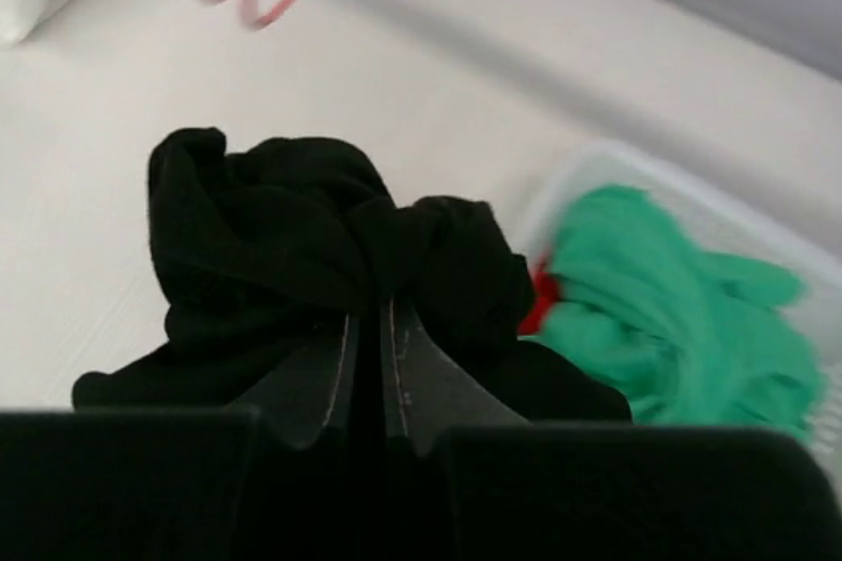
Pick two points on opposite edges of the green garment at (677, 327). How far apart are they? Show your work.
Real size ≈ 20.1 cm
Edges: (550, 258), (815, 402)
Size in the image = √((815 - 550)² + (402 - 258)²) = 302 px
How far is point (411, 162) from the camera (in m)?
0.575
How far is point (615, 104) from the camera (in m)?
0.623
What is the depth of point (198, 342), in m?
0.136
